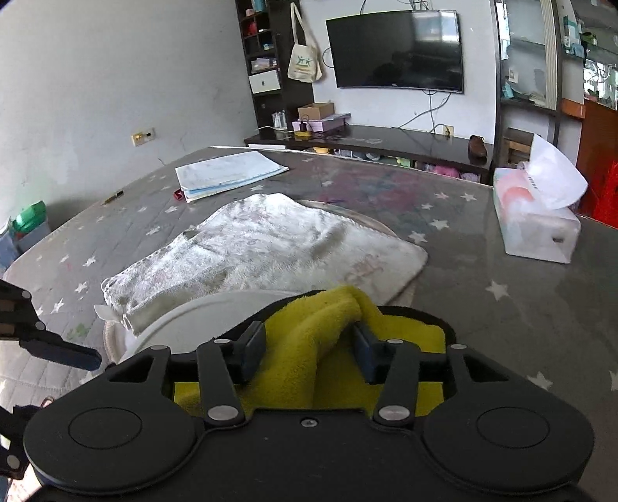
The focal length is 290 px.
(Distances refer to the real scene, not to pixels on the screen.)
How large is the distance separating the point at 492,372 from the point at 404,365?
1.12 inches

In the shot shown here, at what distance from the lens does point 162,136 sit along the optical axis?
6.313 feet

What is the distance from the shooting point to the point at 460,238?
29.6cm

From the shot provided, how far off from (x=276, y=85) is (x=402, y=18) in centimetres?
122.1

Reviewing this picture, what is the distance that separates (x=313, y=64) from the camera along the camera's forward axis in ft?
7.120

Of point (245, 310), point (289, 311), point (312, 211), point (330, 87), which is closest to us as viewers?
point (289, 311)

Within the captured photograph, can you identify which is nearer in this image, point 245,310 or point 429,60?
point 245,310

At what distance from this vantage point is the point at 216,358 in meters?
0.086

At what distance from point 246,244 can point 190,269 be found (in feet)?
0.241

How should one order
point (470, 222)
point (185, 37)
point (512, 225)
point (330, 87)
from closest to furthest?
1. point (512, 225)
2. point (470, 222)
3. point (185, 37)
4. point (330, 87)

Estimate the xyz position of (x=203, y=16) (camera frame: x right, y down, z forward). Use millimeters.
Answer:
(-892, -1987, 1748)

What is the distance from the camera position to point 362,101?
224.9 cm

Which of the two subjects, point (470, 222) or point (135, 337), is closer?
point (135, 337)

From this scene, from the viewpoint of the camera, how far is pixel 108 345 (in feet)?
0.760

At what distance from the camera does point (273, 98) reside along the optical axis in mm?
2433

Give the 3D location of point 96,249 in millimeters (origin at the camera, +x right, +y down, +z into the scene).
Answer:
(-365, -4, 405)

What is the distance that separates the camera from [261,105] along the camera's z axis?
2515mm

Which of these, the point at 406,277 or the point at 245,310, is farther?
the point at 406,277

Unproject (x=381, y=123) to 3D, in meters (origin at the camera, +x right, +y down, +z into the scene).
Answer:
(0.615, -1.091, 2.281)

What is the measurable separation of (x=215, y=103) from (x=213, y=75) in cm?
25.7

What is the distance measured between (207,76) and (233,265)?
240.9cm

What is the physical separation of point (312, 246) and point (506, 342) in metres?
0.216

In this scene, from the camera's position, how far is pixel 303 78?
2.238 meters
